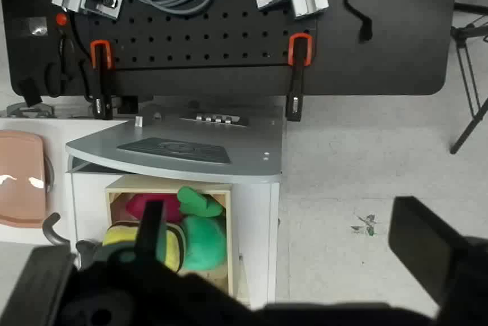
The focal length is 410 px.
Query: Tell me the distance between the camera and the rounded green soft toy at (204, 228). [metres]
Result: ~0.413 meters.
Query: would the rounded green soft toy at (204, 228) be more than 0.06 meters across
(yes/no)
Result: No.
